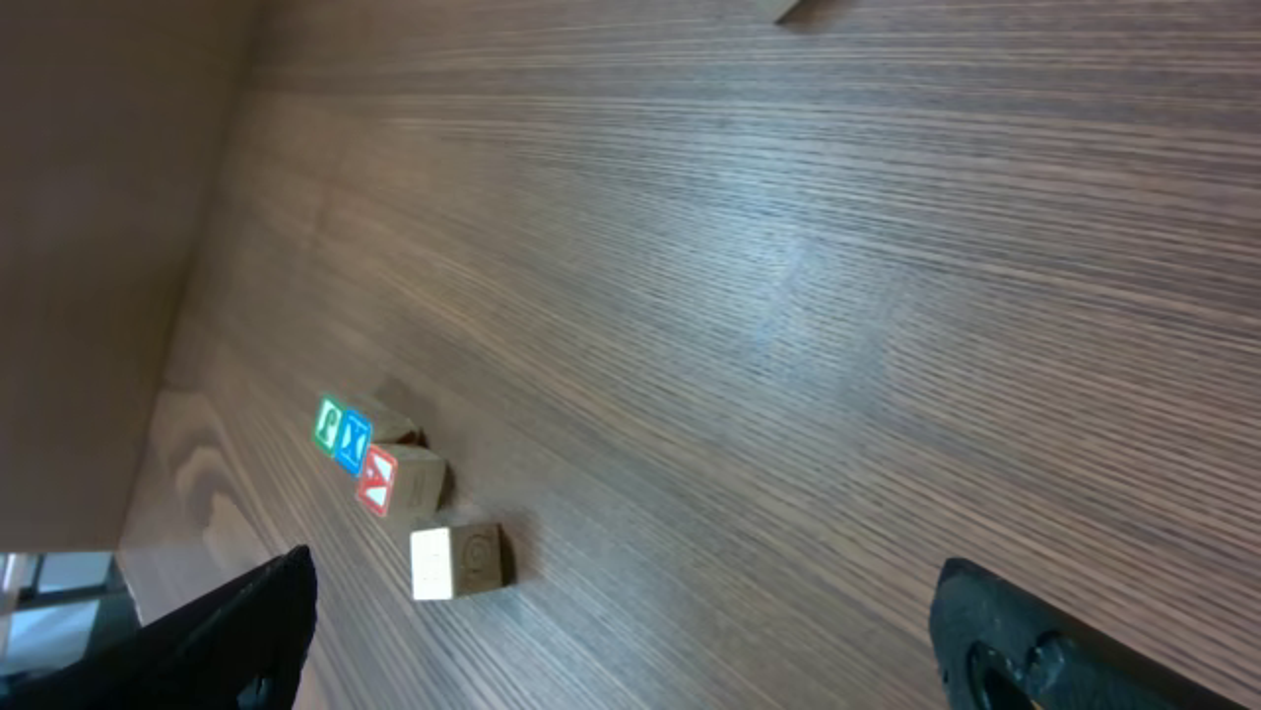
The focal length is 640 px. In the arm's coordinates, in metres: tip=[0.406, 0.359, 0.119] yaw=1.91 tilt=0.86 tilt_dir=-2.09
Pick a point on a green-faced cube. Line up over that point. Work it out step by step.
Green-faced cube: pixel (330, 415)
Spot straight below the gripper: (879, 529)
Offset right in the picture ≈ -0.286 m
Offset up in the picture ≈ 0.046 m
Picture right, in the arm's axes = (cos(yaw), sin(yaw)) = (cos(1.91), sin(1.91)) = (-0.333, 0.943)
Picture up, in the arm's axes = (-sin(yaw), cos(yaw)) = (-0.943, -0.333)
Move = offset right * picture right + offset up * picture up = -0.286 * (-0.333, 0.943) + 0.046 * (-0.943, -0.333) = (0.052, -0.285) m
Goal = tip + move = (0.406, 0.359) + (0.052, -0.285) = (0.458, 0.074) m
Length of the move = sqrt(0.052^2 + (-0.285)^2) = 0.290 m
Lined up to begin with (within 0.02 m)? 0.290 >= 0.02, so no
